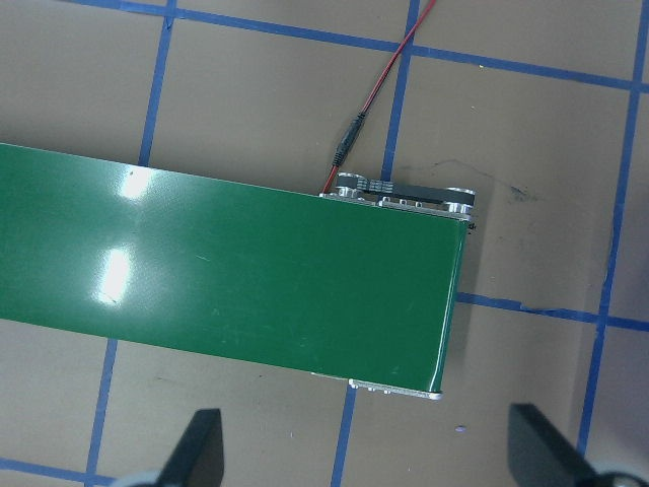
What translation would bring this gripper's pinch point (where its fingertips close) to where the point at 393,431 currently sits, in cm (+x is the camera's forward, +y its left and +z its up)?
(31.0, -5.3, -13.2)

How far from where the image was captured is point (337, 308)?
0.403m

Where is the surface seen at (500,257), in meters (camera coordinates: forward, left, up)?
(0.472, -0.171, -0.017)

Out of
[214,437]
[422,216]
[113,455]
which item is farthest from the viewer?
[113,455]

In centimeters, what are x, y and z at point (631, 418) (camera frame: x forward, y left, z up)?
(47.1, -30.4, -18.0)

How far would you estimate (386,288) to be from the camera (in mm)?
403

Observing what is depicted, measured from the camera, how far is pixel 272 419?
47.0cm

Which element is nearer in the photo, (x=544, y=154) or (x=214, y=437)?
(x=214, y=437)

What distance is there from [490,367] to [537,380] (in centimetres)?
5.0

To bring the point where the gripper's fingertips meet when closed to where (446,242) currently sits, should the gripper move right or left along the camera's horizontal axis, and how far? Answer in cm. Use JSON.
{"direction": "right", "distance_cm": 8.9}

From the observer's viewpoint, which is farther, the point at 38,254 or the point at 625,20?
the point at 625,20

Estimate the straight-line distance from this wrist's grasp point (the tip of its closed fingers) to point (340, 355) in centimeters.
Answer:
24.6

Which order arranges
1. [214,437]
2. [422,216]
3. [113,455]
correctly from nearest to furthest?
1. [214,437]
2. [422,216]
3. [113,455]

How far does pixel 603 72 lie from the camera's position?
47.3 cm

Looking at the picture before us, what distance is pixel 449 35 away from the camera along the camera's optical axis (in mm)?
473

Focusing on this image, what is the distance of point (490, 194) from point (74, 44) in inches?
17.60

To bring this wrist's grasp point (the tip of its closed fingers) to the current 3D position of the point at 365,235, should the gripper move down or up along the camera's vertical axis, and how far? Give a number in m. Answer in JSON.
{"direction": "up", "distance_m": 0.064}

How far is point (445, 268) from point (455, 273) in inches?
0.41

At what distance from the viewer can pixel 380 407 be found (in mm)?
470

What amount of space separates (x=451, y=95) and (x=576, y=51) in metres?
0.135

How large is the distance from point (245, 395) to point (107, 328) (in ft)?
0.488

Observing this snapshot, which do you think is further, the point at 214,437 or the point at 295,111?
the point at 295,111

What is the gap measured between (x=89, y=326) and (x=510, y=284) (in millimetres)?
396

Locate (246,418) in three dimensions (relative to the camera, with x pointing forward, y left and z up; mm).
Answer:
(469, 84, -178)

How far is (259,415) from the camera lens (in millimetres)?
470

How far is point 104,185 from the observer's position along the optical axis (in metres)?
0.405

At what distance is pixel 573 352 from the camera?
47.1cm
